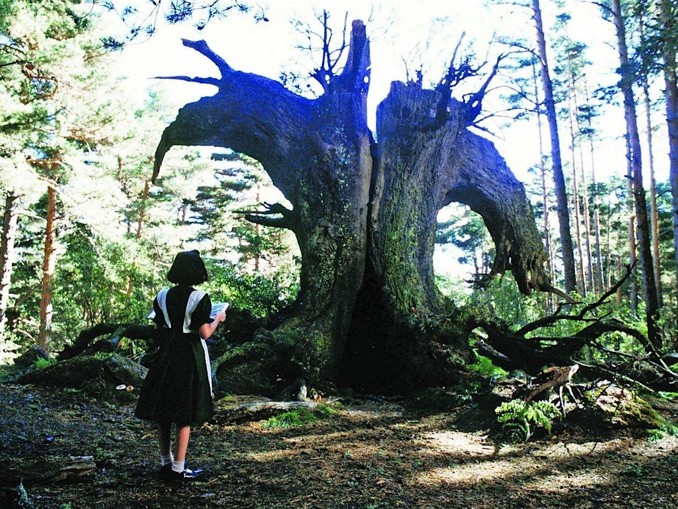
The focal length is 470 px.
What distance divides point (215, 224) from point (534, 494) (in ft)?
82.9

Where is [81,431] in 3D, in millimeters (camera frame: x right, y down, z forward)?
(-2092, 1434, 3811)

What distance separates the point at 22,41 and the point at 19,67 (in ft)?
2.59

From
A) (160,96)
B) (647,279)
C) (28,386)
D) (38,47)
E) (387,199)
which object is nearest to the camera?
(28,386)

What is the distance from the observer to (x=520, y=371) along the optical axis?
18.5 ft

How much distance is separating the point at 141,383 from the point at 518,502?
3.94 meters

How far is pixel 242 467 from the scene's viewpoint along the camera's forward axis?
126 inches

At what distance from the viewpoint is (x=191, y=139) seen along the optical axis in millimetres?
7378

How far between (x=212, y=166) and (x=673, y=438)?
2701 centimetres

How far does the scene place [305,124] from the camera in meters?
7.16

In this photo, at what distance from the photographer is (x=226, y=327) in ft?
20.6

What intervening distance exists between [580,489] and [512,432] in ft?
3.39

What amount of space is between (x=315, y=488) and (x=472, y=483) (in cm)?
100

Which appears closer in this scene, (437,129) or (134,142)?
(437,129)

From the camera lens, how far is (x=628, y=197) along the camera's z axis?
2744 centimetres

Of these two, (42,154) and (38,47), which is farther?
(42,154)

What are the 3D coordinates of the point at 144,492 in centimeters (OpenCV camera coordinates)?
(-109, 133, 264)

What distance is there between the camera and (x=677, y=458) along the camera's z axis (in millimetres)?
3337

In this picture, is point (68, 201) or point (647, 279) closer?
point (647, 279)

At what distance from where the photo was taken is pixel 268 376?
5.46 m

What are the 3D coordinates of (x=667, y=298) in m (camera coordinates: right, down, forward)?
(25.31, 3.39, 36.77)

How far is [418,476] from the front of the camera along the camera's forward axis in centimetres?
312

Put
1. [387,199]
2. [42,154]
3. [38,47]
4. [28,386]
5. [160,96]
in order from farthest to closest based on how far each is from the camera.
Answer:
[160,96] > [42,154] > [38,47] > [387,199] > [28,386]
